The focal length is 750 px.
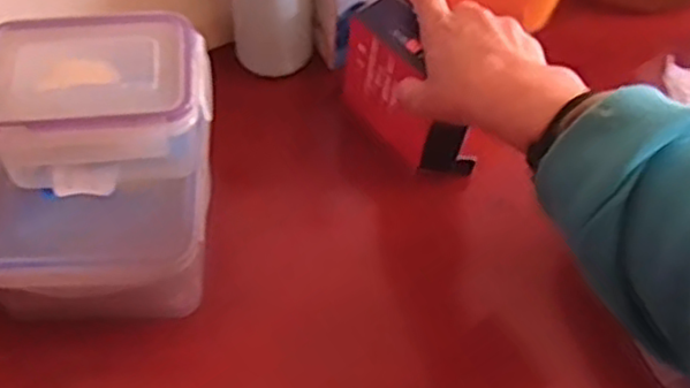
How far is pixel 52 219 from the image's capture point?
1.506 ft

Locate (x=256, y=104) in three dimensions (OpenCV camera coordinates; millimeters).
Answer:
(-76, -74, 628)

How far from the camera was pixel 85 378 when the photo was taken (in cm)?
47.1

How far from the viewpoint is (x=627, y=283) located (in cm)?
34.3

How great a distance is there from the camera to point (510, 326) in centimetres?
60.9

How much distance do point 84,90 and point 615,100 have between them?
0.897 feet

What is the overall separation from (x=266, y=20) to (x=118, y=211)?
196 millimetres

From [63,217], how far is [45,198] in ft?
0.058

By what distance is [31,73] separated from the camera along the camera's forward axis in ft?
1.369

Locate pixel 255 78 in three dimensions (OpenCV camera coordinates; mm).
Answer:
(-77, -95, 625)

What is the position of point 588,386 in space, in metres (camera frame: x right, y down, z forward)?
(0.180, 0.146, 0.581)

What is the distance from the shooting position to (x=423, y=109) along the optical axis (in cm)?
47.9

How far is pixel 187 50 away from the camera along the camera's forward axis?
1.424 ft

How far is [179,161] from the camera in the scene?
1.519 ft

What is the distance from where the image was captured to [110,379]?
0.472 meters
